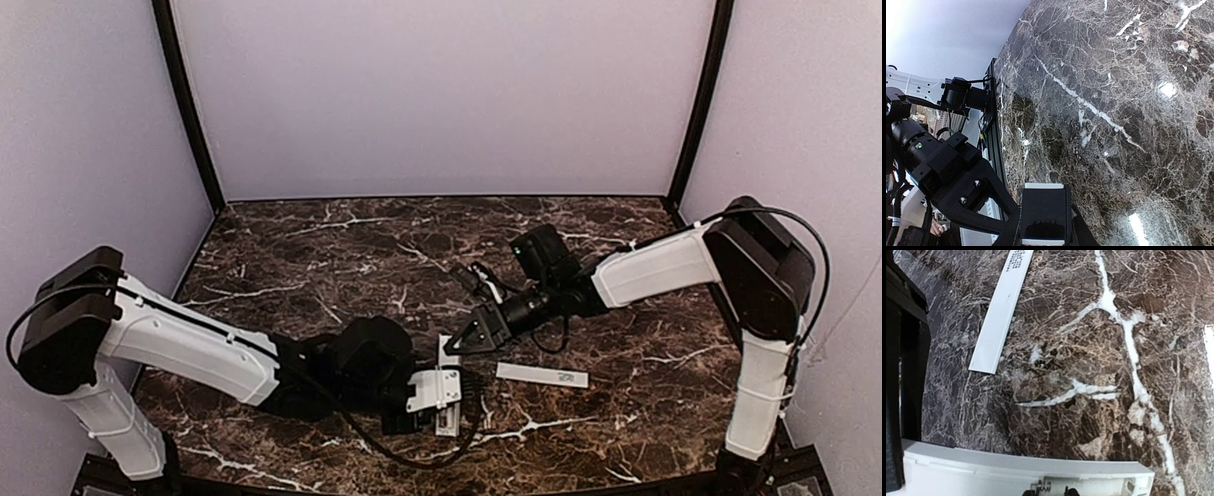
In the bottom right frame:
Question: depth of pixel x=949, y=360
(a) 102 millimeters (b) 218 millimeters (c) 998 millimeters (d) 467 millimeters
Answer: (b) 218 millimeters

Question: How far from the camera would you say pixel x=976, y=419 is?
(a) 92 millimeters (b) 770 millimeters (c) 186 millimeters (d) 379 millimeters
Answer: (c) 186 millimeters

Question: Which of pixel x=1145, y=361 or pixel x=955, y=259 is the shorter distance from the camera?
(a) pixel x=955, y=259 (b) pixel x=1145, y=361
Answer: (b) pixel x=1145, y=361

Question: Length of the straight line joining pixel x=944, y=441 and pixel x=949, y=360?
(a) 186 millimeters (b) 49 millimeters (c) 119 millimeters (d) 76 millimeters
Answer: (d) 76 millimeters

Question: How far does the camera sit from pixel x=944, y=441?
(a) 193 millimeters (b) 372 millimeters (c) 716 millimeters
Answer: (a) 193 millimeters

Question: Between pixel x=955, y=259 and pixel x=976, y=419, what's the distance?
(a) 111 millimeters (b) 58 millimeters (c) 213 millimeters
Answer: (c) 213 millimeters

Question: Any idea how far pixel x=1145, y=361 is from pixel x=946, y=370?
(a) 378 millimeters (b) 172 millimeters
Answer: (b) 172 millimeters

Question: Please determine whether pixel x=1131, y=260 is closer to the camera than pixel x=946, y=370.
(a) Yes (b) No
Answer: (a) Yes

